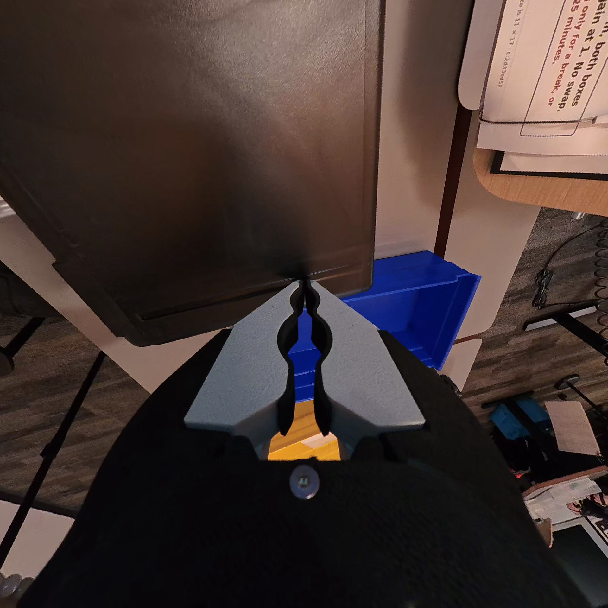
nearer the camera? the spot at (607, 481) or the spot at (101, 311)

the spot at (101, 311)

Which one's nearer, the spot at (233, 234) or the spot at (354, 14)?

the spot at (354, 14)

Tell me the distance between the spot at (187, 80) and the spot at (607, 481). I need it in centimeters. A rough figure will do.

~389 cm

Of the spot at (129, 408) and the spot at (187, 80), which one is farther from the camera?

the spot at (129, 408)

